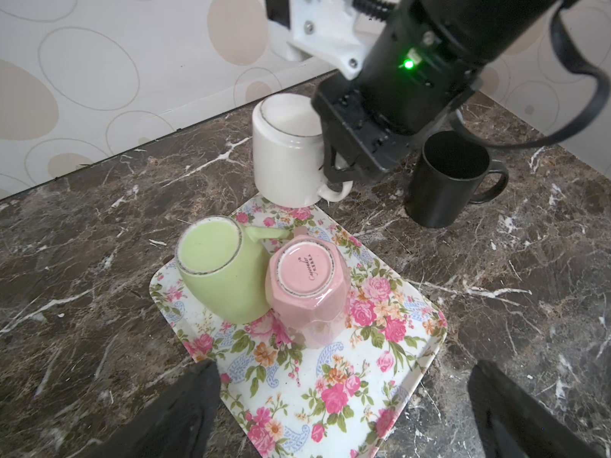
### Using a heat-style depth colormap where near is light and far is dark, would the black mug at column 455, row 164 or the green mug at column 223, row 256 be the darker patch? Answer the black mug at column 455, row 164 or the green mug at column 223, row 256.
the black mug

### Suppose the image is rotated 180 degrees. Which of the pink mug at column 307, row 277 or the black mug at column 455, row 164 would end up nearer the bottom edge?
the black mug

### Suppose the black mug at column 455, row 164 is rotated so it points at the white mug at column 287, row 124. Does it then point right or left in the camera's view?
left

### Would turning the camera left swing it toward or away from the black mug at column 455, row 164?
away from

